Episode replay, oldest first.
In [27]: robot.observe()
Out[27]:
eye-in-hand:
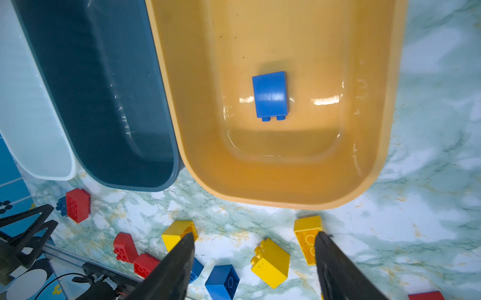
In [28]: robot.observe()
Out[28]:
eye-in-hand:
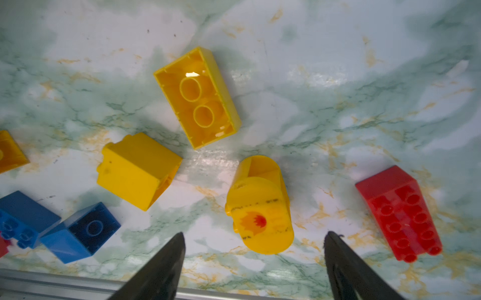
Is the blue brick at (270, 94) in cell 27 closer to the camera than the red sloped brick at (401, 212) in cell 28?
Nope
